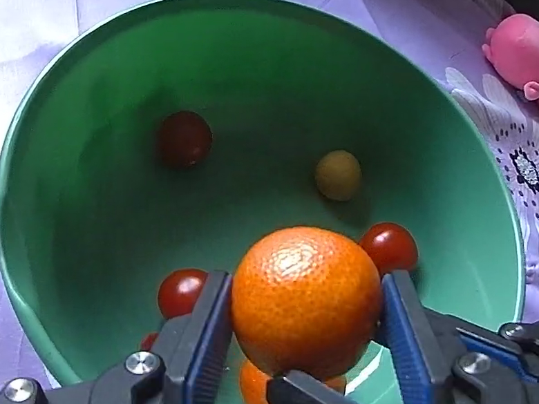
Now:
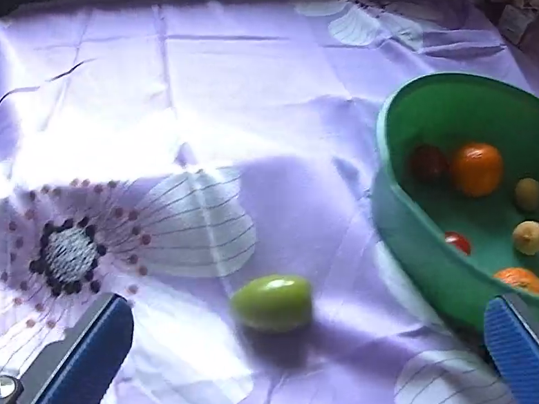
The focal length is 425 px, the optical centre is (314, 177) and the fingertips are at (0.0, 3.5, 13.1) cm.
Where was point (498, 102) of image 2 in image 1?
[296, 35]
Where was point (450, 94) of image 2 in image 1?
[210, 25]
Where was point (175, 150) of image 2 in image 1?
out of view
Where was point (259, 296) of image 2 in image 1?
out of view
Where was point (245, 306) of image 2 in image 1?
out of view
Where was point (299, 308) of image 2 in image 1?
out of view
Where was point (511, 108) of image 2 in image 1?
[317, 43]
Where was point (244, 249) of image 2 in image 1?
out of view
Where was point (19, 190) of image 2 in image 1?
out of view
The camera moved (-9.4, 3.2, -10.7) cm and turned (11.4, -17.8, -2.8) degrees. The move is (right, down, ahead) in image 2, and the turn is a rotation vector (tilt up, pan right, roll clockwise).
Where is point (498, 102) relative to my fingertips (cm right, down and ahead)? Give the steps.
Match in image 1: (296, 35)
Lens distortion: too large to triangulate
Depth by eye ≈ 32.0 cm
Right of the camera ≈ 15.1 cm
Down from the camera ≈ -6.1 cm
Offset = (right, down, depth) - fingertips = (15.1, -6.1, 32.0) - (0.0, 3.5, 13.1) = (15.1, -9.6, 18.9) cm
Between the fingers? no
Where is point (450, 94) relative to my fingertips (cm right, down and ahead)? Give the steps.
Match in image 1: (210, 25)
Lens distortion: too large to triangulate
Depth by eye ≈ 31.3 cm
Right of the camera ≈ 10.6 cm
Down from the camera ≈ -6.4 cm
Offset = (right, down, depth) - fingertips = (10.6, -6.4, 31.3) - (0.0, 3.5, 13.1) = (10.6, -9.9, 18.2) cm
Between the fingers? no
